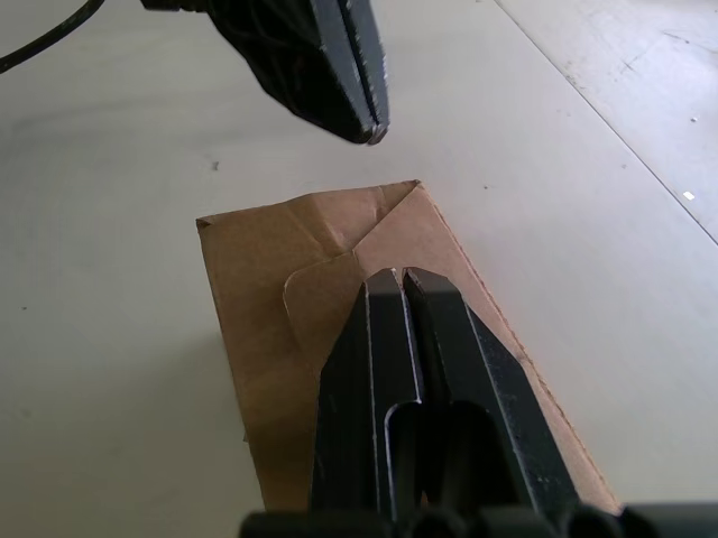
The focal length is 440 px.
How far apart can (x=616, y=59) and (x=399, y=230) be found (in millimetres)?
267

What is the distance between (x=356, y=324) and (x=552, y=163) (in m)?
0.198

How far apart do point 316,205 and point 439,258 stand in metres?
0.036

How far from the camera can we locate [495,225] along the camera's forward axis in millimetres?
206

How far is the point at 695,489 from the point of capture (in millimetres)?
147

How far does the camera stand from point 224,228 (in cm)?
11.7

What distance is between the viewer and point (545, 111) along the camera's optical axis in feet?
0.841

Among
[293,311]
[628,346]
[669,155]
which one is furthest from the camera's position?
[669,155]

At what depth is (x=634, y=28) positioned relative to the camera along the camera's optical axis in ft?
1.028

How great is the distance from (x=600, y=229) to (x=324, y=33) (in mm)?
175

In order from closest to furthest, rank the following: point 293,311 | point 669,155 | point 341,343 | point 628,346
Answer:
1. point 341,343
2. point 293,311
3. point 628,346
4. point 669,155

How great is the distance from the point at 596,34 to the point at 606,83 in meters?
0.058

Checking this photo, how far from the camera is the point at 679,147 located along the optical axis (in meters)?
0.248

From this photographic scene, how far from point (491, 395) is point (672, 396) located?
14.7 centimetres

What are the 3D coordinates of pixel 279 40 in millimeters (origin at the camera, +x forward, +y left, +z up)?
(93, 18, 49)

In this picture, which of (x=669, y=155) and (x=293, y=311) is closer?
(x=293, y=311)

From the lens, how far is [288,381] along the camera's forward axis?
9.5 cm

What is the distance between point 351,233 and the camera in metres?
0.118

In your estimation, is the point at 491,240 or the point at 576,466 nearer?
the point at 576,466

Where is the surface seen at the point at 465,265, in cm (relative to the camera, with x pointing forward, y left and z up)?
(11.7, -2.7, 0.1)

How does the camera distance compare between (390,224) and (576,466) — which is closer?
(576,466)

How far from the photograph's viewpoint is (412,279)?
0.098 m

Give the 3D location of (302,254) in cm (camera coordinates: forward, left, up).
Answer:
(11.3, 1.6, 0.3)
